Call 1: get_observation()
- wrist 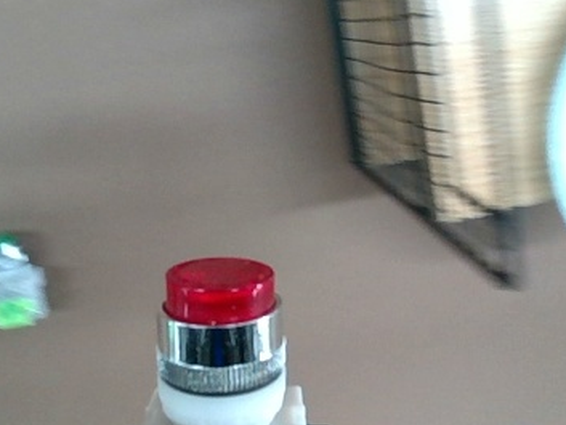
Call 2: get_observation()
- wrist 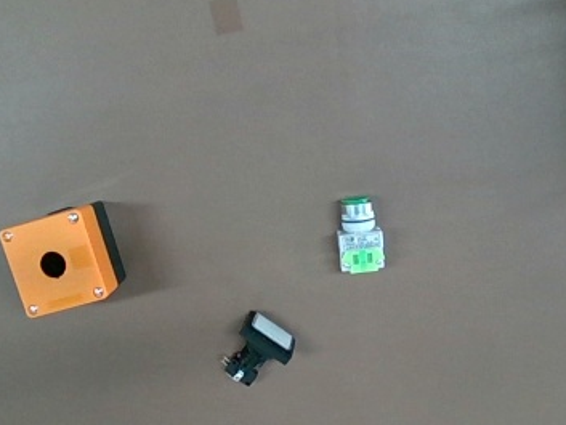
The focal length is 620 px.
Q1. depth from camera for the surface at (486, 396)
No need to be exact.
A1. Around 23 inches.

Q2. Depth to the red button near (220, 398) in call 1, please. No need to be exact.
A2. Roughly 5 inches.

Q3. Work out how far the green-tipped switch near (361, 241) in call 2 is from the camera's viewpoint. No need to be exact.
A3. Somewhere near 21 inches.

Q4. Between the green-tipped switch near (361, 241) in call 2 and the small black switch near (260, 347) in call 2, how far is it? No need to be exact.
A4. About 5 inches, straight-line.

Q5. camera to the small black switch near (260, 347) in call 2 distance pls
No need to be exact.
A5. About 21 inches from the camera.

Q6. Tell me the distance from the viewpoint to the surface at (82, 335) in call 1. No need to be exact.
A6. The camera is 19 inches from the surface at (82, 335) in call 1.

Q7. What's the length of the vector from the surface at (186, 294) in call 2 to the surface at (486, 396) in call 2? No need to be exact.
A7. They're about 12 inches apart.

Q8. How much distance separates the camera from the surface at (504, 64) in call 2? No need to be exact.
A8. It's 21 inches away.

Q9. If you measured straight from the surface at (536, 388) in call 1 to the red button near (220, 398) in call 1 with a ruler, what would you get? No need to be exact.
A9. Roughly 19 inches.

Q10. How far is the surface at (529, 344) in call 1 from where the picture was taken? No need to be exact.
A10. The camera is 21 inches from the surface at (529, 344) in call 1.

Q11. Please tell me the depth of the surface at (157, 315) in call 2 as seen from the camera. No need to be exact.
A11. About 22 inches.

